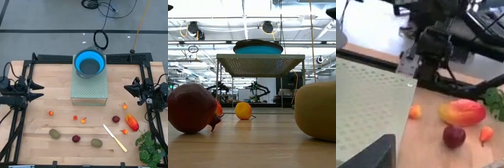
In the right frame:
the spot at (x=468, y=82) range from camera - 89 cm.
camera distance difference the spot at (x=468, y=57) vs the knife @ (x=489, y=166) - 66 cm.
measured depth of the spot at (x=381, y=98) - 40 cm.
